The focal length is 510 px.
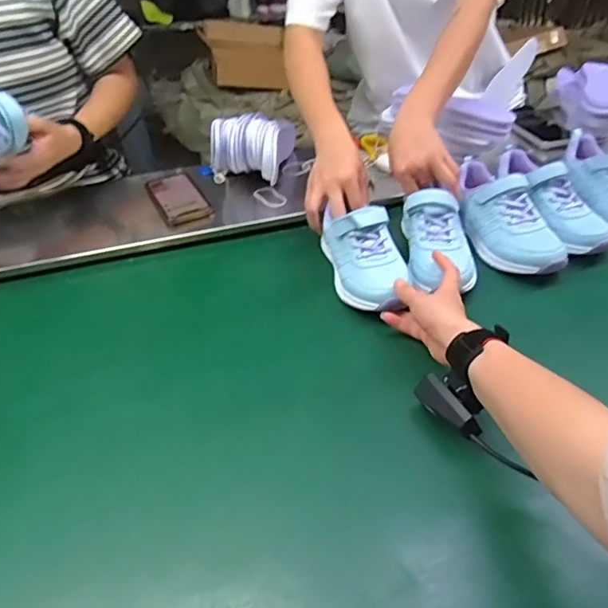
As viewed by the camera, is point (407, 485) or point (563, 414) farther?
point (407, 485)

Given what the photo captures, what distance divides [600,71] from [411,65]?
0.374 metres

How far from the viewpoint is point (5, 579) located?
1.358 feet

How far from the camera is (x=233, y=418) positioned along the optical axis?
545mm

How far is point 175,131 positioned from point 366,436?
216.0 centimetres

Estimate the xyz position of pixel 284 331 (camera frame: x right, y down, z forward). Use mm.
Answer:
(-24, 36, 638)

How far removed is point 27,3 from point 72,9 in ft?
0.222

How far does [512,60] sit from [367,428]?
85.5cm

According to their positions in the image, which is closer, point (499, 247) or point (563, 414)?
point (563, 414)

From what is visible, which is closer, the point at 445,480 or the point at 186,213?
the point at 445,480

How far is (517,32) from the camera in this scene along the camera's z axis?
240.2cm

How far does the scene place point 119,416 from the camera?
553mm

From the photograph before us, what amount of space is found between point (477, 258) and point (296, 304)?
0.860ft

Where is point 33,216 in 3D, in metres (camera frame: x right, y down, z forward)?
(-0.472, -0.152, 0.912)

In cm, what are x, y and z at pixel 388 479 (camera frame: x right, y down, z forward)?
(7.8, 16.3, 46.2)

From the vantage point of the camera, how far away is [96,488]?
48.2 centimetres

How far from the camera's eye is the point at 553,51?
2239mm

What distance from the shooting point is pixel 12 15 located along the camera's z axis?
80.7 centimetres

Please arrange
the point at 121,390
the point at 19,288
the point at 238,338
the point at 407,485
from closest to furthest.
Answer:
the point at 407,485 < the point at 121,390 < the point at 238,338 < the point at 19,288

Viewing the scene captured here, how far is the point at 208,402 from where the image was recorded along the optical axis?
568 millimetres

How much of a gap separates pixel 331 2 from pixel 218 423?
0.720m

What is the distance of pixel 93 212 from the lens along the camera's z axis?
94.6 centimetres

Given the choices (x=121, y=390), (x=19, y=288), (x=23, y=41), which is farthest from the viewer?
(x=23, y=41)
